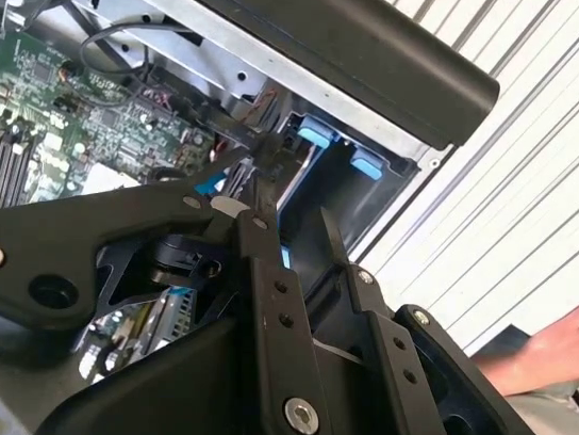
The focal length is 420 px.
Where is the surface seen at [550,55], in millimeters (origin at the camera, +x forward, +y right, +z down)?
(326, 199, -123)

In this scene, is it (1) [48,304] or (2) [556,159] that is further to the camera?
(2) [556,159]

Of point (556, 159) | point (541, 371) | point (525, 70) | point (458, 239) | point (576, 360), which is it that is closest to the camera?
point (525, 70)

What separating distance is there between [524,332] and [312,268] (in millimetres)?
613

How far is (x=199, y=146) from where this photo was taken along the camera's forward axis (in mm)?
357

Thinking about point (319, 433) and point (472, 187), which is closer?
point (319, 433)

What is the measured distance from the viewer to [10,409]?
60mm

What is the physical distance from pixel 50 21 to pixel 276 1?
0.805 feet

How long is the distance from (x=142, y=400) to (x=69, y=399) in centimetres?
1.0

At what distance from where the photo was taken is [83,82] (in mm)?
332

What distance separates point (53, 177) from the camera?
0.373 metres

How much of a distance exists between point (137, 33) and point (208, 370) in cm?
22.5

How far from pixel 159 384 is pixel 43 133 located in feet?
1.173

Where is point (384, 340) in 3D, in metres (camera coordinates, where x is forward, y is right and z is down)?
(0.095, 0.021, 0.028)

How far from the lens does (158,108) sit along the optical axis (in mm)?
337

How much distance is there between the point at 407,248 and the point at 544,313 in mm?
293

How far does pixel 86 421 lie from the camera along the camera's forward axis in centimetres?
5.7

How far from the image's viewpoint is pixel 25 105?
1.121 ft

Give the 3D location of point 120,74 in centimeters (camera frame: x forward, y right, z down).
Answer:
(33.1, -13.4, -11.4)

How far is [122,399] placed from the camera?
0.062 metres

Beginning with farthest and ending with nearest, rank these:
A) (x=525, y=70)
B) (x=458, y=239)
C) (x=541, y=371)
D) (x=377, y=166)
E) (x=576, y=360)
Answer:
(x=541, y=371) > (x=576, y=360) > (x=458, y=239) > (x=525, y=70) > (x=377, y=166)

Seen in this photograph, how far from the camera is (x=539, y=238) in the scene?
412 mm

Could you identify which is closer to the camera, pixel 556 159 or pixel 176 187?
pixel 176 187
